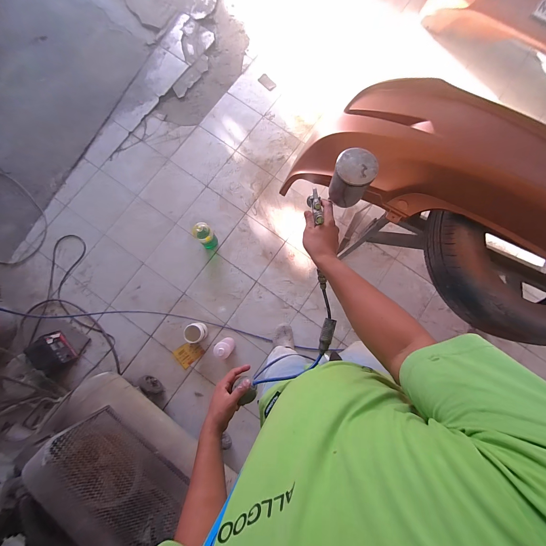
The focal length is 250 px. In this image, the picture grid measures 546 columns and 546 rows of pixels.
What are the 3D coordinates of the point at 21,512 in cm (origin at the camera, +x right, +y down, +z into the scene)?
(-65.8, 62.6, 65.0)

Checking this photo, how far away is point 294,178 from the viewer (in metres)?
0.779

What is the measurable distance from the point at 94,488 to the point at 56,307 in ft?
3.894

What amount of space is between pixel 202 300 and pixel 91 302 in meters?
0.665

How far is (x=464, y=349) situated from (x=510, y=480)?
175mm

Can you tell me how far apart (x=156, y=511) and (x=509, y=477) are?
105.8 cm

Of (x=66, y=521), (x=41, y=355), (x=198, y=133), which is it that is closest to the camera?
(x=66, y=521)

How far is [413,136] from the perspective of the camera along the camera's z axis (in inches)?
33.29

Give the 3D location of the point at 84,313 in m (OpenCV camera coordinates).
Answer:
(-1.125, 0.242, 1.484)

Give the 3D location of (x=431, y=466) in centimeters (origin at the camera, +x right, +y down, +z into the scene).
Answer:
(12.4, 15.1, 19.4)

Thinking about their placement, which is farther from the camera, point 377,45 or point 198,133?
point 377,45

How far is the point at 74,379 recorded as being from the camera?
4.667ft

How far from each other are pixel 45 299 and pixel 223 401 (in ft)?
5.113

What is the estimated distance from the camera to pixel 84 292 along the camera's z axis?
59.29 inches

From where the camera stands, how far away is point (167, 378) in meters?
1.421

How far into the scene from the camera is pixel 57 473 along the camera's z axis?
64.6 centimetres

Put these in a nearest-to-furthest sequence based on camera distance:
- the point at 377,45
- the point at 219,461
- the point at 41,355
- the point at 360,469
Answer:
the point at 360,469
the point at 219,461
the point at 41,355
the point at 377,45

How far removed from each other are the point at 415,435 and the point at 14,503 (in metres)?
1.007

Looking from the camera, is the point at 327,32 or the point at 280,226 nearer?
the point at 280,226

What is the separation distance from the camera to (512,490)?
15.9 cm

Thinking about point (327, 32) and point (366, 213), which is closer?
point (366, 213)

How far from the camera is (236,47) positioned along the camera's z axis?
1925mm

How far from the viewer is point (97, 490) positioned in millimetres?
686
